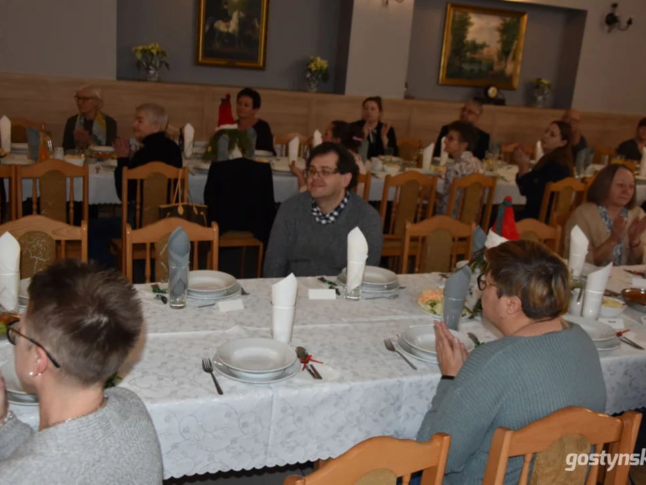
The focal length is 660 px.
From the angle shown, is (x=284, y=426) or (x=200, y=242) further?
(x=200, y=242)

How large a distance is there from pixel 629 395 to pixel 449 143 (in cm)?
307

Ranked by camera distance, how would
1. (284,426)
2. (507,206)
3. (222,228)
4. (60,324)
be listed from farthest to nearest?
(222,228)
(507,206)
(284,426)
(60,324)

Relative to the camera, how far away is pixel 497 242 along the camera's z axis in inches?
97.8

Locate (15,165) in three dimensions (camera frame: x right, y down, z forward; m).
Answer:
(-1.72, -0.43, 3.75)

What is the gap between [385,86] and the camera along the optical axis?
8319 mm

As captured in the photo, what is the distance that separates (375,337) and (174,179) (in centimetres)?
255

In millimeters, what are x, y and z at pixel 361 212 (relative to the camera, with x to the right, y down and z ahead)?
(189, -148, 3280)

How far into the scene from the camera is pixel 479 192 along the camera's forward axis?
4763mm

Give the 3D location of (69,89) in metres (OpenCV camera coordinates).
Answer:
(-2.63, -1.58, 6.95)

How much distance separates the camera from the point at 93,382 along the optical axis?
1.33 metres

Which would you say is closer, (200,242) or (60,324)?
(60,324)

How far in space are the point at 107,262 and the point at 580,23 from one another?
7742 millimetres

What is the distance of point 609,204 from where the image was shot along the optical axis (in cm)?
357

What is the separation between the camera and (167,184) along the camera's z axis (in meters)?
4.62

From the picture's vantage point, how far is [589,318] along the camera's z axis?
8.35ft

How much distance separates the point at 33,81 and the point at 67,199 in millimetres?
3013

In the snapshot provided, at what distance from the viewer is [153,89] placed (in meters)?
7.22

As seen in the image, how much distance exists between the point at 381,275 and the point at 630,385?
3.48ft

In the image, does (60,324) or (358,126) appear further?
(358,126)

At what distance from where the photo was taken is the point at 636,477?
2217 mm

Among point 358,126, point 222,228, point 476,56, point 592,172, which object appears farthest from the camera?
point 476,56

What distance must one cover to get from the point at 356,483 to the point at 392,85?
24.7 ft
